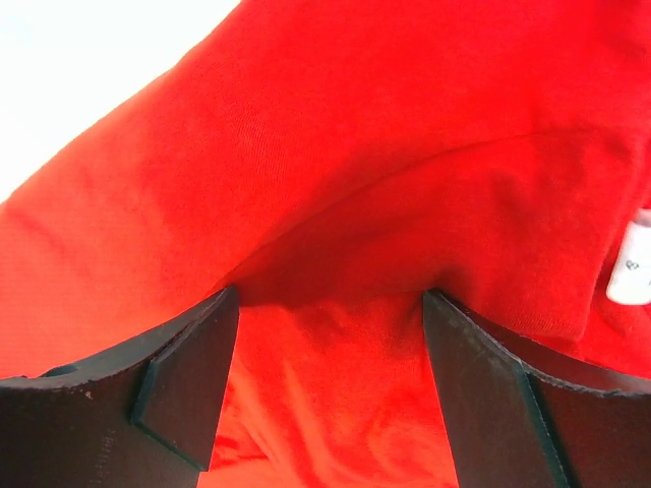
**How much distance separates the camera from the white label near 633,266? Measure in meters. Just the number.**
0.126

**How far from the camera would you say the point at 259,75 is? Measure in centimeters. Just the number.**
11.6

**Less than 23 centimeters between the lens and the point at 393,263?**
Yes

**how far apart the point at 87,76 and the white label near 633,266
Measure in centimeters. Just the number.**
18.6

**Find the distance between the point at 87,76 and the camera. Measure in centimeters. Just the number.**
12.8

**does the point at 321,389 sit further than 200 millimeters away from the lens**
No

